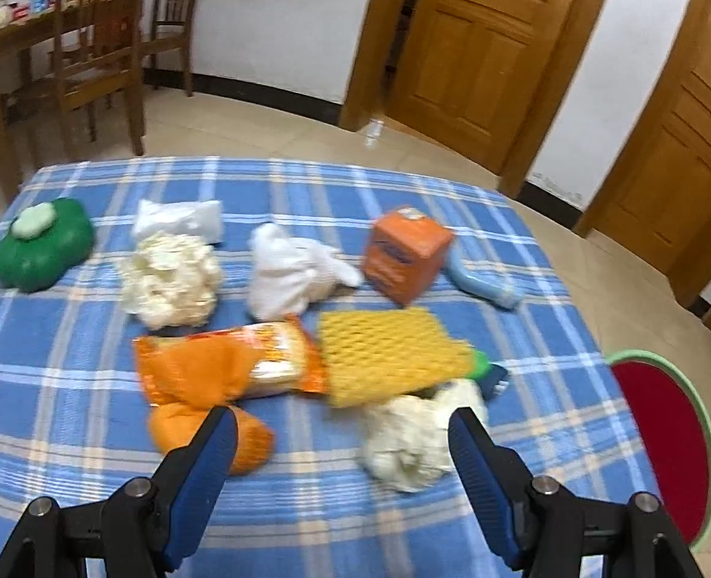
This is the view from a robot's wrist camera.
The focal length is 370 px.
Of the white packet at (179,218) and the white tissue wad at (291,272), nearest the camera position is the white tissue wad.
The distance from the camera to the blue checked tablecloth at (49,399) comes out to 155 mm.
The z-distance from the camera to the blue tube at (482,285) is 282 mm.
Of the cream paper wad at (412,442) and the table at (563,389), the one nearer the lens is the cream paper wad.
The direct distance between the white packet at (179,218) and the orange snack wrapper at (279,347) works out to 131 mm.
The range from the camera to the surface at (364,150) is 1717 mm.
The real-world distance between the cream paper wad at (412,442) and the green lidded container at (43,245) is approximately 277 mm.
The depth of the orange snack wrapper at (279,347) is 193 mm.
